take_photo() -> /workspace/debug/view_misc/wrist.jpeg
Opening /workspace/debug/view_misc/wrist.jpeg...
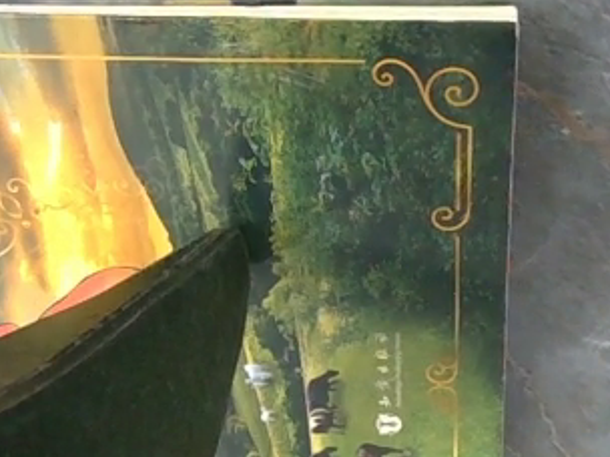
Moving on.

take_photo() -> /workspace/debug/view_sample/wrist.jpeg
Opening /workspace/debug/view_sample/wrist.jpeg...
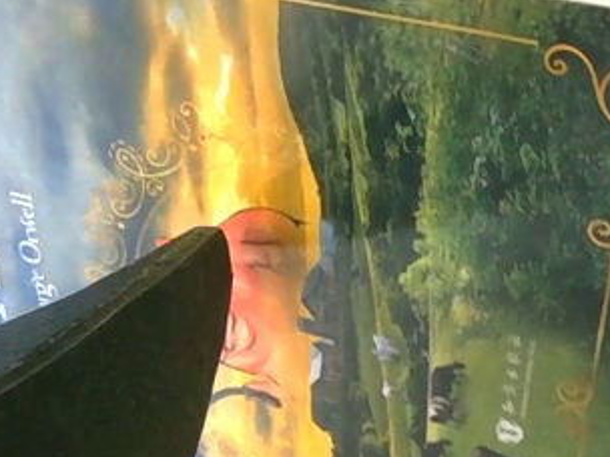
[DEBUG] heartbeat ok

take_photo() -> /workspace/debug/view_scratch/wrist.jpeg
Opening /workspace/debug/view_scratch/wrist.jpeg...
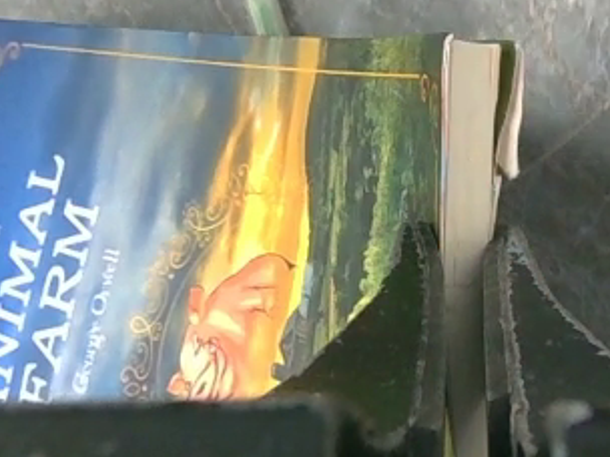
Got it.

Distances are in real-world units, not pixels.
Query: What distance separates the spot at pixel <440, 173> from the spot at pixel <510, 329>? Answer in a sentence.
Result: Measured point to point, the spot at pixel <440, 173> and the spot at pixel <510, 329> are 4.2 cm apart.
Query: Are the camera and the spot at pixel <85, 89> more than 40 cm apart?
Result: No
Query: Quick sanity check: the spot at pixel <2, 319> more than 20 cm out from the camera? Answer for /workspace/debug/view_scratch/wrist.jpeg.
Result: Yes
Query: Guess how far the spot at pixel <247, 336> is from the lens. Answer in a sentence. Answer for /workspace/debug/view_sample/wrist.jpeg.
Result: In camera coordinates, the spot at pixel <247, 336> has a depth of 17.2 cm.
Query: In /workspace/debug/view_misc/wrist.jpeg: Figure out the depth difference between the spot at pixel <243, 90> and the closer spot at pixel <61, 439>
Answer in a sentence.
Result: The difference in camera distance, the spot at pixel <243, 90> minus the spot at pixel <61, 439>, is 4.2 cm.
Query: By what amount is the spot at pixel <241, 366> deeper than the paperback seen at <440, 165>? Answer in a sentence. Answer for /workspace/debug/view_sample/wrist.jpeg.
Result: Measured from the camera, the spot at pixel <241, 366> sits behind the paperback seen at <440, 165> by 4.2 cm.
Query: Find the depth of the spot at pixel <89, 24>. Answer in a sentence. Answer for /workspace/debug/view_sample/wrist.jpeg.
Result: The camera is separated from the spot at pixel <89, 24> by 15.5 cm.
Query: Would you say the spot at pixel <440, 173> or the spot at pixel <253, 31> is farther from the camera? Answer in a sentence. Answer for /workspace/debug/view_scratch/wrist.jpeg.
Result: Checking the spot at pixel <440, 173> against the spot at pixel <253, 31>, the farther from the camera turns out to be the spot at pixel <253, 31>.
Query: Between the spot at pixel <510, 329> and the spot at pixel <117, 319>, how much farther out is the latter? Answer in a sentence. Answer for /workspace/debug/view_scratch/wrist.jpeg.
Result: From the viewpoint, the spot at pixel <117, 319> is farther than the spot at pixel <510, 329> by approximately 12.8 cm.
